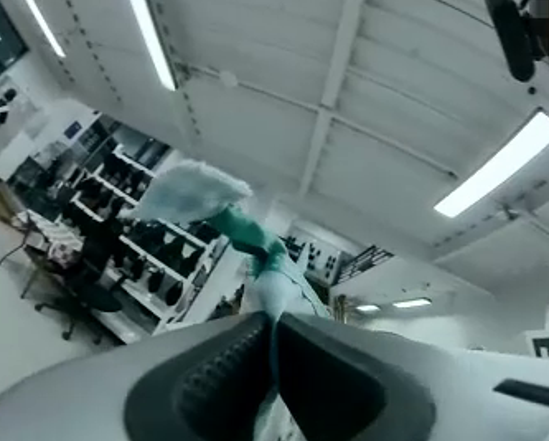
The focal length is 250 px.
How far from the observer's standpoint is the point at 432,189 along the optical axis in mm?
2370

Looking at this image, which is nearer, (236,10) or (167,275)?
(236,10)

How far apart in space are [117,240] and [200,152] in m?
1.959

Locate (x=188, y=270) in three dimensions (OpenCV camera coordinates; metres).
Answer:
(-0.916, 0.543, 2.598)

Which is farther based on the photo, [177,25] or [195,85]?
[195,85]

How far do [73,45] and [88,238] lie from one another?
3577mm

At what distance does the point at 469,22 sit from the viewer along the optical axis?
0.994 m

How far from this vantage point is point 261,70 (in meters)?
2.117

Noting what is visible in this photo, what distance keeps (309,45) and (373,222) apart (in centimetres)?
252.9

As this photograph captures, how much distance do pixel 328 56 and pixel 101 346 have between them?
3297 mm

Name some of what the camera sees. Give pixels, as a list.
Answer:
- pouch (259, 266)

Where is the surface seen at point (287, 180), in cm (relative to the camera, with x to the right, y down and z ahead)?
(19.4, -57.5, 358.7)

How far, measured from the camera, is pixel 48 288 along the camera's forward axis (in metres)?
2.167

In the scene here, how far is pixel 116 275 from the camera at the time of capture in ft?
8.134

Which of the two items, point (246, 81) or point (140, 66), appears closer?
point (246, 81)

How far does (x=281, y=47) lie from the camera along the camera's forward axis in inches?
71.07

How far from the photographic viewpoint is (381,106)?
1.869 metres

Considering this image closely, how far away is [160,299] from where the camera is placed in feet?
8.052
